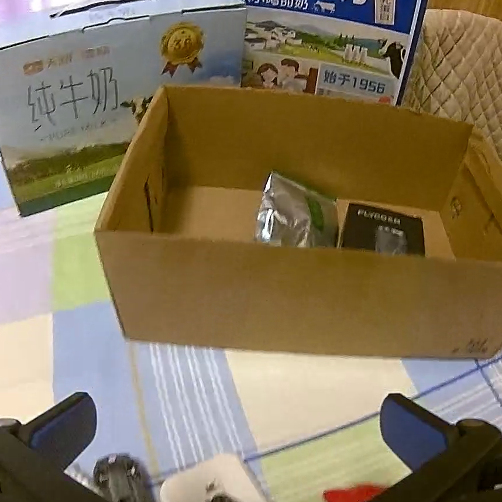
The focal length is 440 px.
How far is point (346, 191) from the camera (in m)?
0.473
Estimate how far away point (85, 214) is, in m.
0.451
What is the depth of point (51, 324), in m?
0.361
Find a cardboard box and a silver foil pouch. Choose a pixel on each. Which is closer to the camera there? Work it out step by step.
Cardboard box: pixel (188, 274), depth ≈ 28.1 cm
Silver foil pouch: pixel (295, 216), depth ≈ 40.2 cm
Compare the depths: 28.1 < 40.2
Closer to the camera: cardboard box
